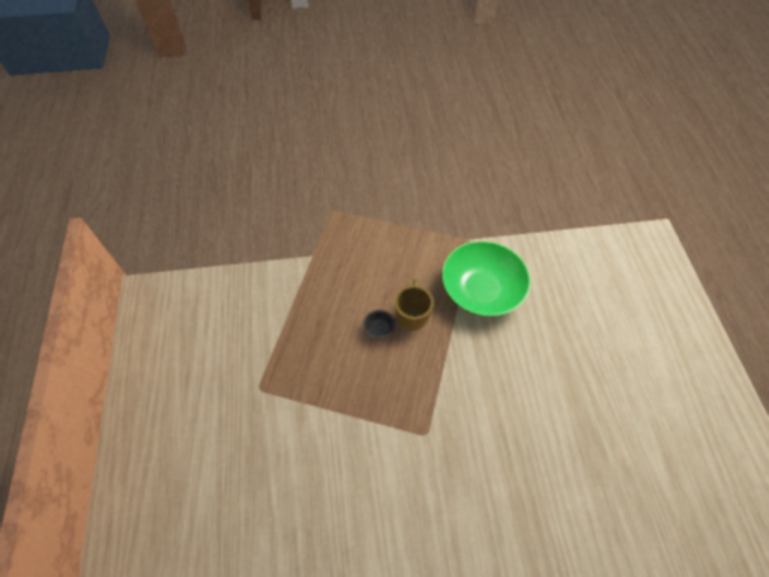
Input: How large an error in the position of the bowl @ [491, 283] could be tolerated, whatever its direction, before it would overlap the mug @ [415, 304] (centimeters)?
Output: ~3.8 cm
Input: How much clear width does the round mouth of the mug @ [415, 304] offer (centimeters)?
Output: ~6.3 cm
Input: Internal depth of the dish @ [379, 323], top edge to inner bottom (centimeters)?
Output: ~1.8 cm
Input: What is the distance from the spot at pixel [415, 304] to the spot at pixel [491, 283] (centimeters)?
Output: ~16.5 cm
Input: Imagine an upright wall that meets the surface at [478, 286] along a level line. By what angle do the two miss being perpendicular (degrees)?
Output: ~0°
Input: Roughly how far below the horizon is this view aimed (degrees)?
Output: ~59°
